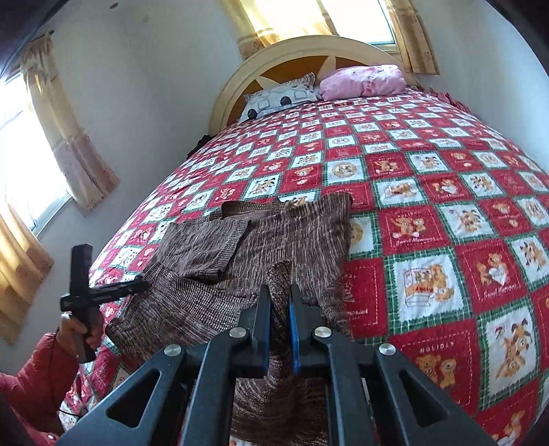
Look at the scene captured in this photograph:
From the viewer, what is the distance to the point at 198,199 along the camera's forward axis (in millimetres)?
542

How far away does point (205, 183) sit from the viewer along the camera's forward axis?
622mm

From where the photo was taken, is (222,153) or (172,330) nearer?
(172,330)

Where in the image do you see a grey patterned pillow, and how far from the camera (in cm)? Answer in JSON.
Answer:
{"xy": [279, 99], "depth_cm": 122.5}

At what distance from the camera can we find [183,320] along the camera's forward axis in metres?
0.249

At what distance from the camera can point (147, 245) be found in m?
0.494

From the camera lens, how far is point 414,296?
0.564 feet

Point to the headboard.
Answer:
[309,50]

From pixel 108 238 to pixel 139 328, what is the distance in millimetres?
1466

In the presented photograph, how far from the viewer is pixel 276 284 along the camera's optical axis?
11.8 cm

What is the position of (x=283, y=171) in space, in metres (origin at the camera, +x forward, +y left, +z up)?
(0.489, -0.017, 0.155)

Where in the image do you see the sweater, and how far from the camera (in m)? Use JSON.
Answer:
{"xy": [267, 247], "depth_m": 0.298}

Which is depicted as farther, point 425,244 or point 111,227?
point 111,227

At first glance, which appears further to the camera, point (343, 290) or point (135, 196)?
point (135, 196)

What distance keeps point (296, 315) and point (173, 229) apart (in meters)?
0.436

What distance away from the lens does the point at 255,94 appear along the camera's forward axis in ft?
4.607

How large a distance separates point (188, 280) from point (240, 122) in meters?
1.463

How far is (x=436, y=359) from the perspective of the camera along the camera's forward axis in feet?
0.389

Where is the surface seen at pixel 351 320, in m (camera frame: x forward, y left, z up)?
(0.185, -0.073, -0.082)

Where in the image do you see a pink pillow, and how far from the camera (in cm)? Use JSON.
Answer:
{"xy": [363, 80], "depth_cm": 91.5}

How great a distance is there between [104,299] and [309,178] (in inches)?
17.09
